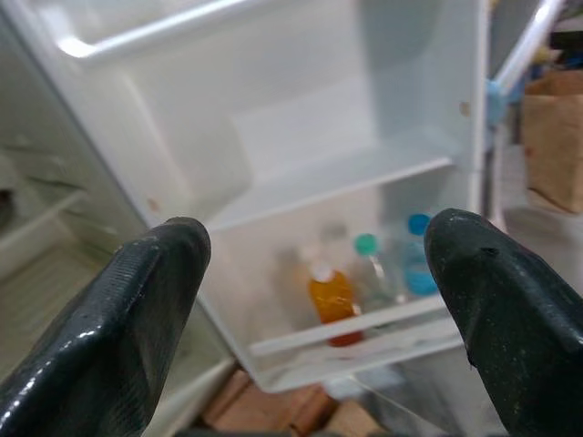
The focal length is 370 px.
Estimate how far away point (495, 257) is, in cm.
7.1
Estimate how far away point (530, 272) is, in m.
0.065
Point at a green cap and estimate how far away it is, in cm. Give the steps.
Location: (365, 243)
Edge pixels: (354, 244), (377, 244)
Span in the image = 377 - 354 = 23 px
Actual span ≈ 3.1 cm
Depth = focal length · actual span / span in the image = 370 · 3.1 / 23 = 49.9 cm
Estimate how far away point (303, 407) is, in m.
0.739
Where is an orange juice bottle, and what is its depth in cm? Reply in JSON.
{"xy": [331, 289], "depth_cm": 52.8}
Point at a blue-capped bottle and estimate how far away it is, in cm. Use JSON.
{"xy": [420, 281], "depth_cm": 52.9}
